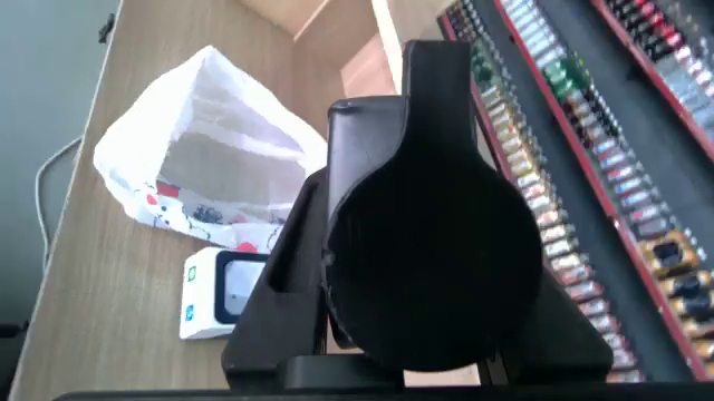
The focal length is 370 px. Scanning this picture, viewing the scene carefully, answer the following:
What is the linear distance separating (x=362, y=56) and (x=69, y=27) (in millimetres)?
1132

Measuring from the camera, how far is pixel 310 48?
33.44 inches

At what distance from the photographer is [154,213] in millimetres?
390

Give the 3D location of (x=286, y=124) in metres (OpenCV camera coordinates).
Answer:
(-0.106, -0.114, 0.550)

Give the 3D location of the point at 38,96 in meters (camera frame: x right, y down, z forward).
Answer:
(-0.963, -0.314, 1.099)

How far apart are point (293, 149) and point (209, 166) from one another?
12.5cm

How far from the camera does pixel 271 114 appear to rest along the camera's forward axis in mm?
552

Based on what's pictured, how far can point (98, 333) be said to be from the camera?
1.173 feet

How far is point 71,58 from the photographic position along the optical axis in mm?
1230

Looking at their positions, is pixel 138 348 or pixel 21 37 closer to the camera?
pixel 138 348

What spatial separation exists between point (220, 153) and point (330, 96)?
411 mm

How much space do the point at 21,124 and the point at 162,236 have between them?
0.967 meters

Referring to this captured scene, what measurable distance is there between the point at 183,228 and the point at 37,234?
2.754ft

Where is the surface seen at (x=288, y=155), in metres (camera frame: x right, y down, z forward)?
(-0.108, -0.070, 0.579)

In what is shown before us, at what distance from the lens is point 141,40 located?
0.551 meters

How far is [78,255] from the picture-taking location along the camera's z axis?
1.227ft

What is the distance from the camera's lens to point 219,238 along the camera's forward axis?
415mm

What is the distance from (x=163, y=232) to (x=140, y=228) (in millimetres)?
26

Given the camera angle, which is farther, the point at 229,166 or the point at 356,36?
the point at 356,36

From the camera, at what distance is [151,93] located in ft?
1.482

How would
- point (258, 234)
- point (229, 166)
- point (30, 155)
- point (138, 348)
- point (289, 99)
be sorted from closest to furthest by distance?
1. point (138, 348)
2. point (258, 234)
3. point (229, 166)
4. point (289, 99)
5. point (30, 155)

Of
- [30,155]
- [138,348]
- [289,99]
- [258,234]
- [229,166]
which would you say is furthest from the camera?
[30,155]

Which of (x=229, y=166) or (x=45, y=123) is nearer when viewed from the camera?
(x=229, y=166)
